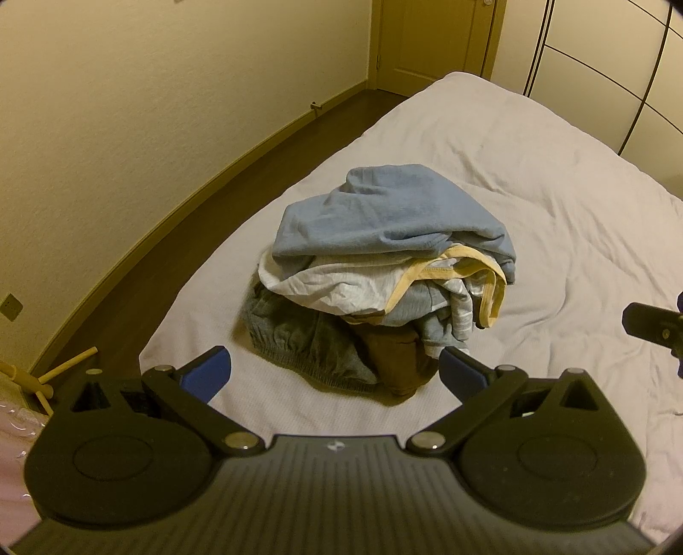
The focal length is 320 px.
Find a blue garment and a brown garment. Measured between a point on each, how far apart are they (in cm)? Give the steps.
Blue garment: at (385, 208), depth: about 30.1 cm
Brown garment: at (401, 363), depth: about 31.4 cm
Offset across the image: about 15.4 cm
Depth offset = 31.4 - 30.1 = 1.3 cm
Distance = sqrt(offset across the image^2 + depth offset^2) = sqrt(15.4^2 + 1.3^2) = 15.5 cm
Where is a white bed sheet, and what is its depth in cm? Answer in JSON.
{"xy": [596, 234], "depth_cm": 57.3}
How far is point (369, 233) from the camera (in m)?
0.282
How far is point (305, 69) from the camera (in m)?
1.810
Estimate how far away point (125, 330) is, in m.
1.283
